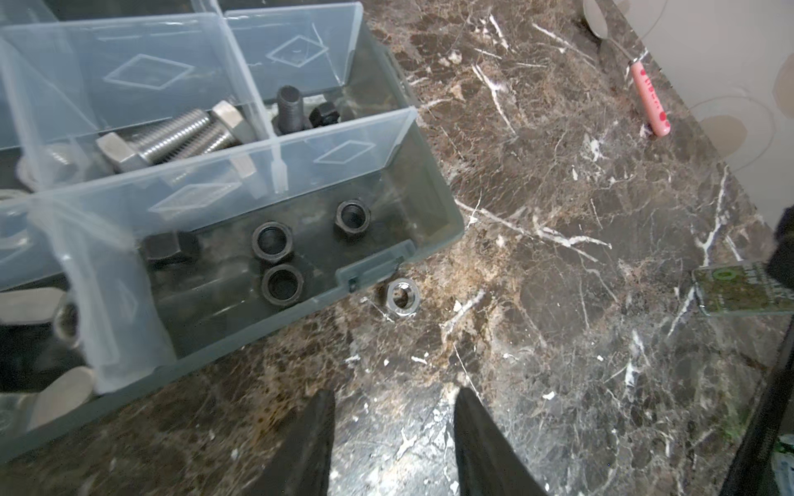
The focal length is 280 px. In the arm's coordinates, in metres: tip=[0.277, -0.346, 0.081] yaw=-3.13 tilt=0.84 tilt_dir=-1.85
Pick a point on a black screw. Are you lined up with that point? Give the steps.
Black screw: at (289, 107)
Going straight down, the gripper lands at: (354, 386)
Gap right in the picture: about -0.047 m
Gap up in the picture: about 0.133 m
Picture right, in the arm's axes = (cos(yaw), sin(yaw)) = (cos(-3.13), sin(-3.13)) = (-1.000, -0.012)
Picture up, in the arm's axes = (-sin(yaw), cos(yaw)) = (0.012, -1.000)
Move = gap right * picture right + gap up * picture up = -0.047 * (-1.000, -0.012) + 0.133 * (0.012, -1.000) = (0.049, -0.132) m
New position = tip + move = (0.277, -0.346) + (0.049, -0.132) = (0.326, -0.478) m
Distance to move = sqrt(0.049^2 + (-0.132)^2) = 0.141 m
Lined up (within 0.02 m)? 0.141 >= 0.02, so no
